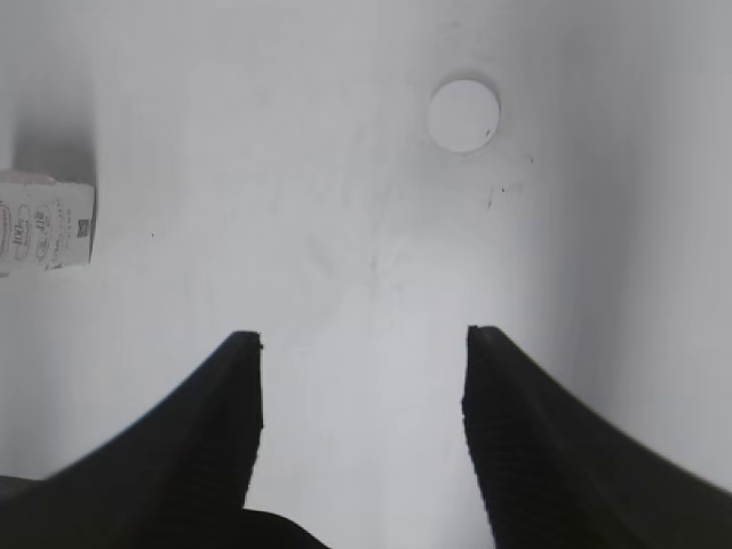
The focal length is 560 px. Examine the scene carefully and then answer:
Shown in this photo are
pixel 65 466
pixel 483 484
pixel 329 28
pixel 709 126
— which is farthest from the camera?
pixel 65 466

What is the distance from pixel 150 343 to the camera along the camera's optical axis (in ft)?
1.19

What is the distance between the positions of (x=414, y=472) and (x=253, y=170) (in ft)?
0.68

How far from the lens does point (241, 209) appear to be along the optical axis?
340 millimetres

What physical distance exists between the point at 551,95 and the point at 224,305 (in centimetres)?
22.6

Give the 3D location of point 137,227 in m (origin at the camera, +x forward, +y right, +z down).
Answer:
(0.355, -0.145, -0.017)

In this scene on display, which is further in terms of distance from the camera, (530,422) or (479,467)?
(479,467)

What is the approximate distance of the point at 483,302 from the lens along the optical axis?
0.32 m

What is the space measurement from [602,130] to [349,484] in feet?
0.83

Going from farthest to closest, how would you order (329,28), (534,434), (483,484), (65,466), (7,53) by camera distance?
(65,466) → (7,53) → (329,28) → (483,484) → (534,434)

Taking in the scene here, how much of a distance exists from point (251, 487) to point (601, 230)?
0.27 meters

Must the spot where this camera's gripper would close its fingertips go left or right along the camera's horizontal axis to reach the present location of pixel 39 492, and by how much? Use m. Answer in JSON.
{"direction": "left", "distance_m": 0.037}

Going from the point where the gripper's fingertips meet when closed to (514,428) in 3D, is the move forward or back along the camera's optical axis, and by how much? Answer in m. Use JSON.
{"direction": "back", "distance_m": 0.031}

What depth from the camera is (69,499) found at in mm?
64

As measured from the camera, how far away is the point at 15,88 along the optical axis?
35.8 centimetres

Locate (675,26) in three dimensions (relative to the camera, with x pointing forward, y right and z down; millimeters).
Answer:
(283, 153, -113)

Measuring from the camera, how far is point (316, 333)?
341mm

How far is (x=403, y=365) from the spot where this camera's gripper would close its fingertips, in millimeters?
217

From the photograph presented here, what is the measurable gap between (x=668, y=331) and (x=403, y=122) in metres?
0.18

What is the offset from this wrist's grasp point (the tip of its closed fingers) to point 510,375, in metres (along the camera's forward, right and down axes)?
(-0.025, 0.025, -0.005)

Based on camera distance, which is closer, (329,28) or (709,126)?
(709,126)

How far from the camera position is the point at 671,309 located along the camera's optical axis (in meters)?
0.30

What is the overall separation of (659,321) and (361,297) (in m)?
0.16

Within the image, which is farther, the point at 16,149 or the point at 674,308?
the point at 16,149

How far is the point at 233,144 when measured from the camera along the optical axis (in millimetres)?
335

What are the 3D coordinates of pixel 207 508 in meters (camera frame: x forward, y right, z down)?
(0.086, -0.024, 0.039)

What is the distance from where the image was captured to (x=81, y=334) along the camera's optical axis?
37.3 centimetres
